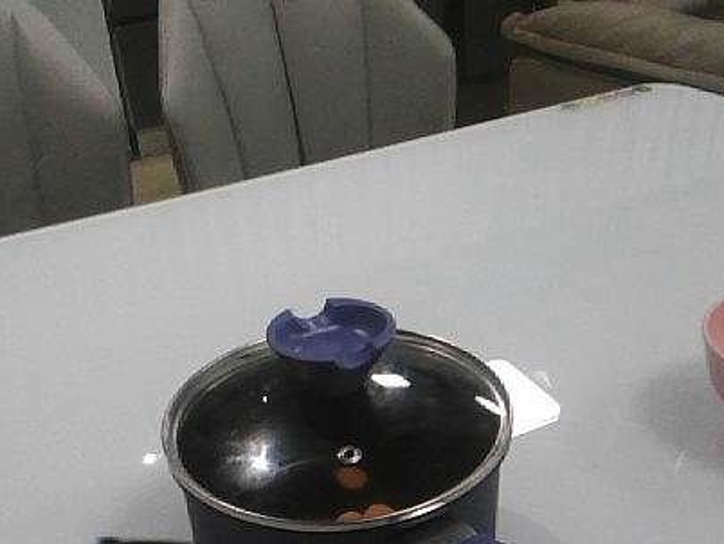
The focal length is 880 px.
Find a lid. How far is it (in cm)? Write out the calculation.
Location: (305, 433)
Edge pixels: (168, 415), (508, 415)
Size in pixels = 508 - 168 = 340 px
Physical size ≈ 16.9 cm
Depth = focal length × physical size / size in pixels = 880 × 16.9 / 340 = 43.7 cm
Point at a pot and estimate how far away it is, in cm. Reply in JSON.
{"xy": [337, 449], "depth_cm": 40.3}
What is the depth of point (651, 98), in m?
1.10
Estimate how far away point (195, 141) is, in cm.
128.0
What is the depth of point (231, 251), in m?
0.83
